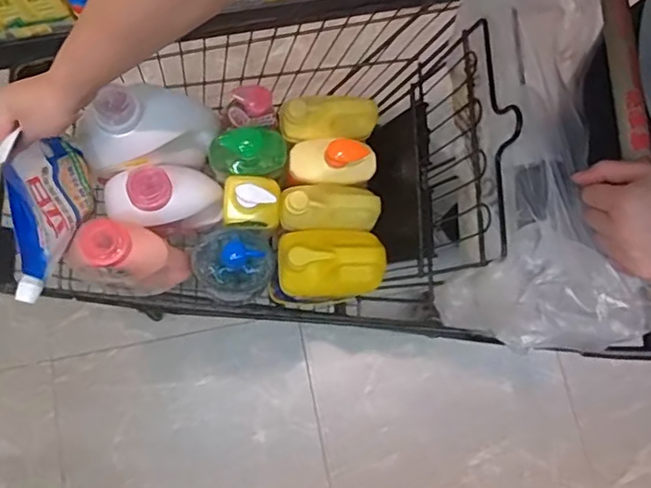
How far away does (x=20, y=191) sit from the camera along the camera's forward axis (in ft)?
1.95

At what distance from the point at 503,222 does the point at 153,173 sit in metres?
0.43

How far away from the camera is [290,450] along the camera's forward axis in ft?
4.52

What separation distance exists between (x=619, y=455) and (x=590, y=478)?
0.10 meters

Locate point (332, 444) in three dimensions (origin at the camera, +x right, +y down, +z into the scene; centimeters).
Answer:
(1.0, 47.3, 139.1)

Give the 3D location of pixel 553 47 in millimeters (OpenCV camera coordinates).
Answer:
(275, -242, 675)

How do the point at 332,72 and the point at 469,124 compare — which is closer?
the point at 469,124

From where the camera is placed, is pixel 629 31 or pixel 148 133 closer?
pixel 629 31

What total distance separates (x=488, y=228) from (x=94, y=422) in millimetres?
1141

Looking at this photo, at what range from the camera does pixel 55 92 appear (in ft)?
1.67

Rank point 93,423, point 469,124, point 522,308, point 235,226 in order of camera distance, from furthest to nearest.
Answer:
point 93,423 → point 235,226 → point 469,124 → point 522,308

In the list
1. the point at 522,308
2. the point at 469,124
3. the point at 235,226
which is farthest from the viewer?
the point at 235,226

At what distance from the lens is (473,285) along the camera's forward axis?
0.64 meters

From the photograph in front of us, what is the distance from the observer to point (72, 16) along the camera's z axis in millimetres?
1289

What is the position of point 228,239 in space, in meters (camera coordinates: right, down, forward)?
(-0.135, -0.009, 0.753)

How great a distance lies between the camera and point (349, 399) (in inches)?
55.49

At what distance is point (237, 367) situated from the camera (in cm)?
138.8

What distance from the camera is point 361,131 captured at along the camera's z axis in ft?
2.89

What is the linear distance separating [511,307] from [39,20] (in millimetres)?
1294

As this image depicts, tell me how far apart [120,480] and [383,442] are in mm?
635

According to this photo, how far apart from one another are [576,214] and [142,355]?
43.35 inches

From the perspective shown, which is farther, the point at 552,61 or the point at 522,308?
the point at 552,61

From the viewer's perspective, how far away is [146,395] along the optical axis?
1.37 metres
